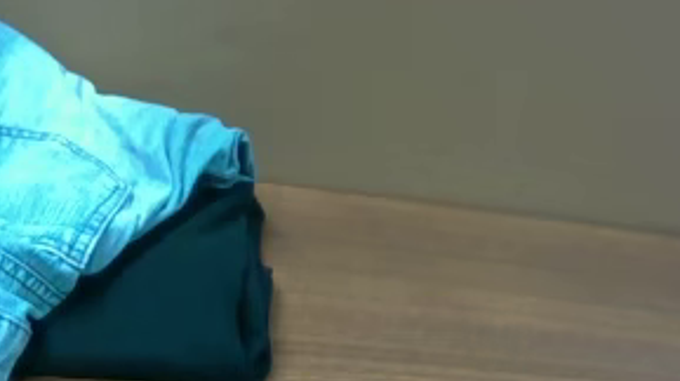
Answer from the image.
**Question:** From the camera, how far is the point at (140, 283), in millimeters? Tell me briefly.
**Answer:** The point at (140, 283) lies at roughly 388 mm from the camera.

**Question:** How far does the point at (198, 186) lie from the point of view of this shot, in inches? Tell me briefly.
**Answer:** From the viewpoint of this photo, the point at (198, 186) is 19.1 in away.

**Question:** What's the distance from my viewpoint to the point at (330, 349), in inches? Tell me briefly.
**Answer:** The z-distance from the camera to the point at (330, 349) is 17.3 in.

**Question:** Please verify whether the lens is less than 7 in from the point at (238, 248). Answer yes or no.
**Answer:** no

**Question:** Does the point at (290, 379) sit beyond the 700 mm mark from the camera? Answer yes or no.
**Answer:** no

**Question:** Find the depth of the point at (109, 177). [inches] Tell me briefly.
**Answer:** The point at (109, 177) is at a depth of 17.8 in.

